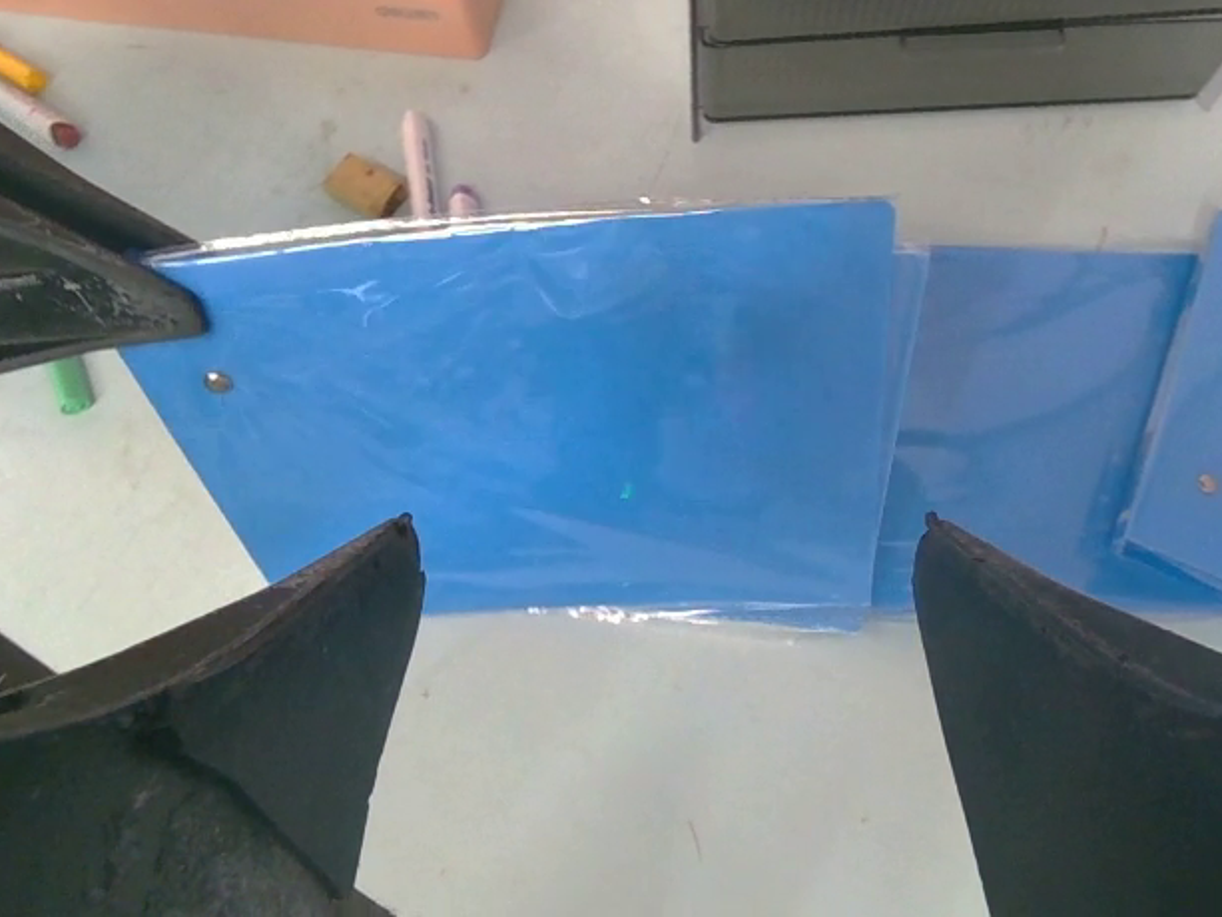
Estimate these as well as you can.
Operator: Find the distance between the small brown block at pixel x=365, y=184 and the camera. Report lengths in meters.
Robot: 0.401 meters.
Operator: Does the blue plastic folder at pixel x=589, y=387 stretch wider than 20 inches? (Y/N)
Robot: N.
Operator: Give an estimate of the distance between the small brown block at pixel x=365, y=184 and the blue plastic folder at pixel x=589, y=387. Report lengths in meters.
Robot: 0.214 meters.
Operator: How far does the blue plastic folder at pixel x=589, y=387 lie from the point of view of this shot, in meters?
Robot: 0.257 meters.
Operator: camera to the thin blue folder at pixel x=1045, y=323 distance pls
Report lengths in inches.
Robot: 14.6 inches.
